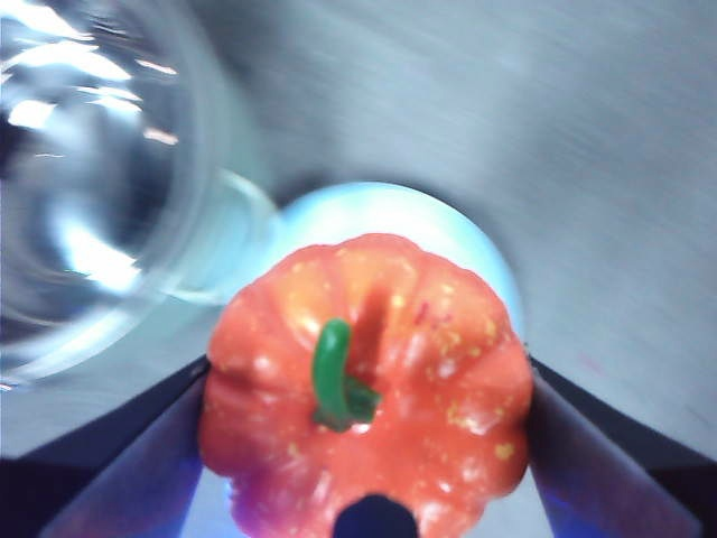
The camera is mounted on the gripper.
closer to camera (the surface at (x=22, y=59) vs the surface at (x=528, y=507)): The surface at (x=22, y=59).
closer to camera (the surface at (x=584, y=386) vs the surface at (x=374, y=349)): The surface at (x=374, y=349).
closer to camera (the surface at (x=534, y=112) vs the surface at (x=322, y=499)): The surface at (x=322, y=499).
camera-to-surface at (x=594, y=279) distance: 39 cm.
